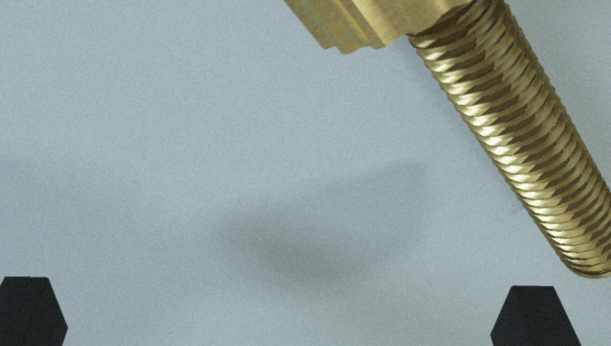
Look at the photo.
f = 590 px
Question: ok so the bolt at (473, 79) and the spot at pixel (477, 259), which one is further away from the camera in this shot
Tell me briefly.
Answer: The spot at pixel (477, 259), by depth.

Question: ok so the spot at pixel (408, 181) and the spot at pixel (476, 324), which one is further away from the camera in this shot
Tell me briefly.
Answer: The spot at pixel (476, 324), by depth.

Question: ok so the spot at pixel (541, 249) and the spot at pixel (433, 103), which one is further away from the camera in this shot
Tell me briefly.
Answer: The spot at pixel (541, 249), by depth.

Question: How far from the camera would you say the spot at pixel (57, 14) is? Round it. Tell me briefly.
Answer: 4 inches or so.

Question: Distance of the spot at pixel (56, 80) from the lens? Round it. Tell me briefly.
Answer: Somewhere near 5 inches.

